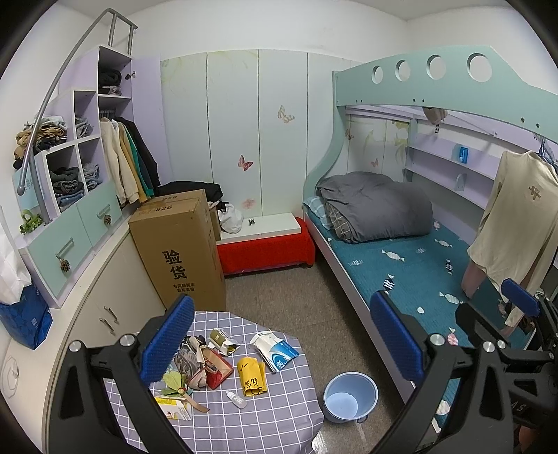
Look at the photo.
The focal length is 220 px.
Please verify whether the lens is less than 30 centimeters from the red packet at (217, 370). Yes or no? no
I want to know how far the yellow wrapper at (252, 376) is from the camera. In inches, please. 15.9 inches
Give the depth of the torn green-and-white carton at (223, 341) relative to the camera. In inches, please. 19.5 inches
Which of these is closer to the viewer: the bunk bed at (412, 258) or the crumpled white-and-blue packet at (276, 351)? the crumpled white-and-blue packet
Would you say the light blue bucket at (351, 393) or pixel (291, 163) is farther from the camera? pixel (291, 163)
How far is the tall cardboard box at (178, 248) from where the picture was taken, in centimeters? 111.9 centimeters
